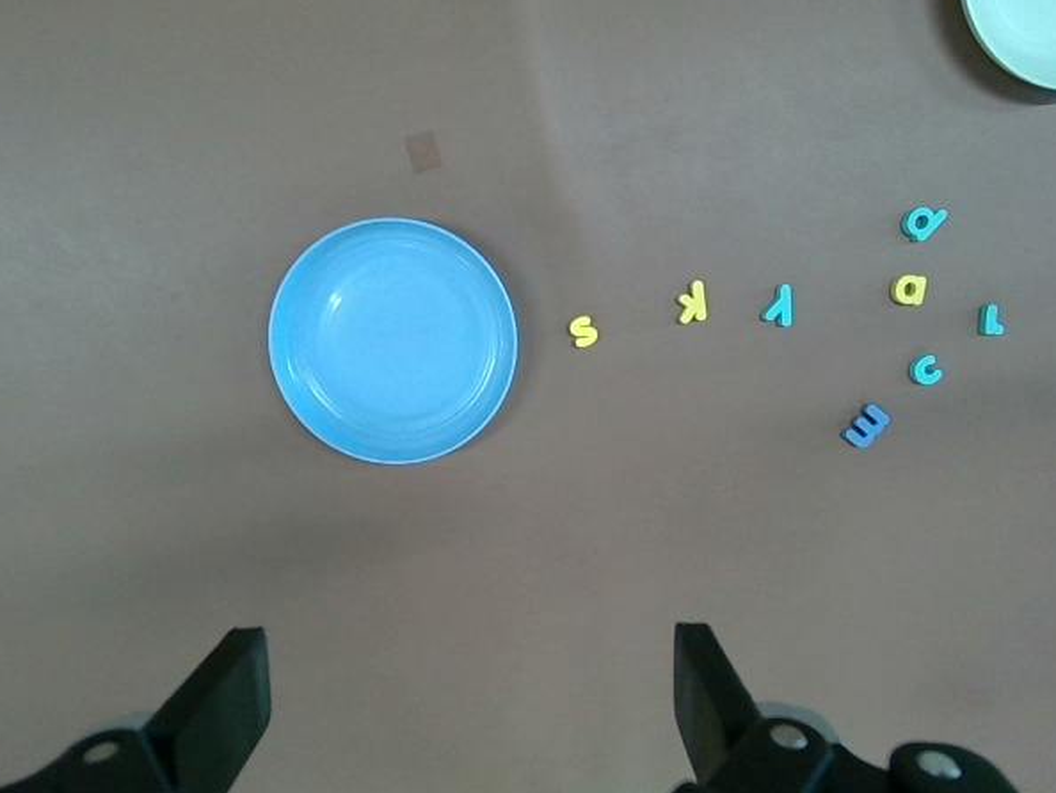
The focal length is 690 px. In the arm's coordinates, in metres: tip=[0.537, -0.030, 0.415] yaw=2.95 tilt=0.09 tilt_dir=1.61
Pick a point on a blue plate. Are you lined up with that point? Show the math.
Blue plate: at (392, 340)
Spot straight below the gripper: (495, 368)
Error right in the image ≈ -0.085 m
Error up in the image ≈ 0.023 m
Image right, in the arm's axes = (cos(yaw), sin(yaw)) = (cos(2.95), sin(2.95)) = (-0.982, 0.190)
Image up, in the arm's axes = (-sin(yaw), cos(yaw)) = (-0.190, -0.982)
Move = error right * image right + error up * image up = -0.085 * (-0.982, 0.190) + 0.023 * (-0.190, -0.982) = (0.079, -0.039) m
Goal = tip + move = (0.537, -0.030) + (0.079, -0.039) = (0.616, -0.069) m
Length of the move = sqrt(0.079^2 + (-0.039)^2) = 0.088 m
Lined up (within 0.02 m)? 0.088 >= 0.02, so no
